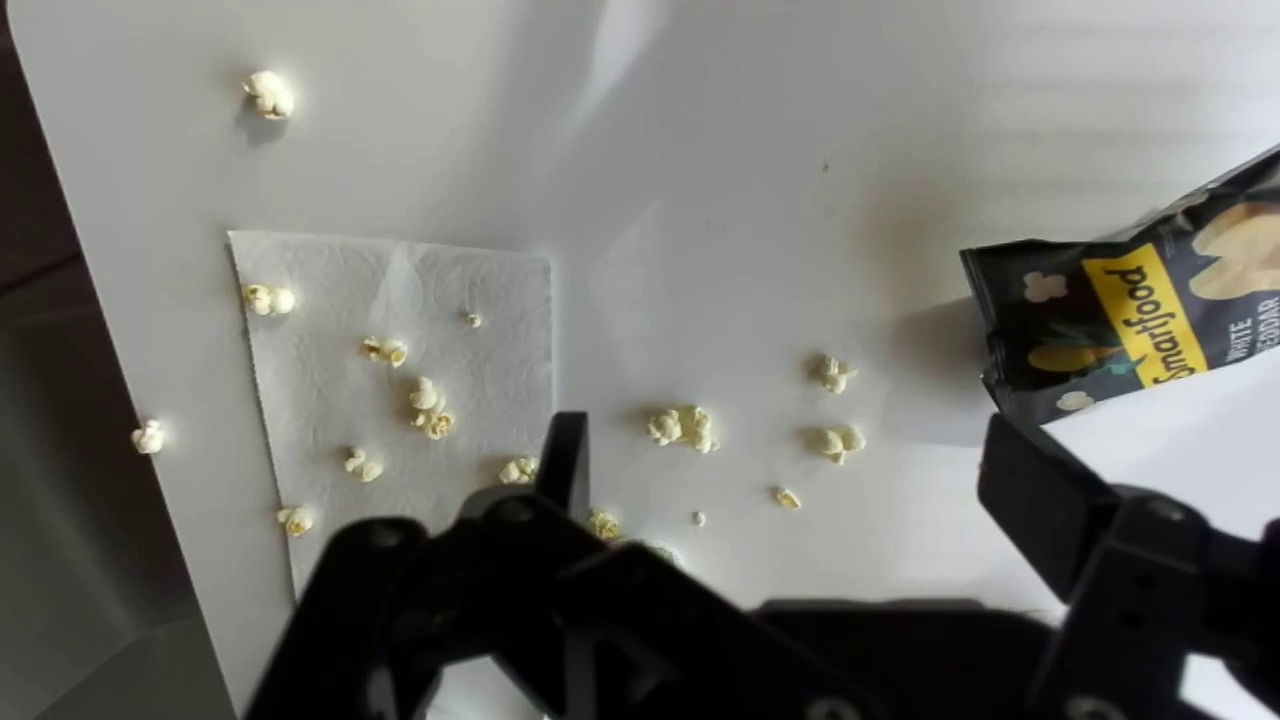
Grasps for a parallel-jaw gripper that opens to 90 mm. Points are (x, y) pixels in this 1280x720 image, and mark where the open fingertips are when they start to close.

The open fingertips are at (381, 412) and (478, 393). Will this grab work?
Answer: Yes

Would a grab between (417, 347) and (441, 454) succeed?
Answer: No

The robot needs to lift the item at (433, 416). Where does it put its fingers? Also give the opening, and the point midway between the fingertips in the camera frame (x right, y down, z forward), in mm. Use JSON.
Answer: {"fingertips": [[400, 410], [460, 397]], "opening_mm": 39, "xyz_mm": [-128, 24, 437]}

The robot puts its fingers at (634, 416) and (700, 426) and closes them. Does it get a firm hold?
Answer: No

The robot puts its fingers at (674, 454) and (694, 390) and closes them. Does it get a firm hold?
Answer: Yes

